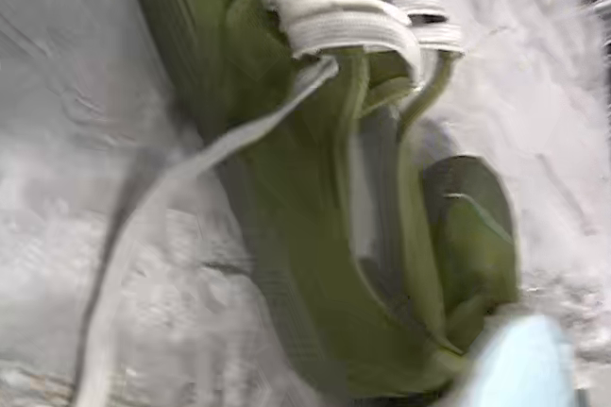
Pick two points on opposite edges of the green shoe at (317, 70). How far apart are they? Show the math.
Actual size: about 10.5 cm
Opposite edges: (195, 122), (442, 18)
Apparent size = sqrt((442 - 195)^2 + (122 - 18)^2) = 268 px
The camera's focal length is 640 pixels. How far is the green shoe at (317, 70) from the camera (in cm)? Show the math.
Distance = focal length * actual size / apparent size = 640 * 10.5 / 268 = 25.1 cm
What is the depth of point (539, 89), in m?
0.544
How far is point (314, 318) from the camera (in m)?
0.256
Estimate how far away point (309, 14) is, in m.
0.229
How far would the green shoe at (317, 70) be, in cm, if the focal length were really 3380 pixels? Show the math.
Distance = focal length * actual size / apparent size = 3380 * 10.5 / 268 = 132.4 cm
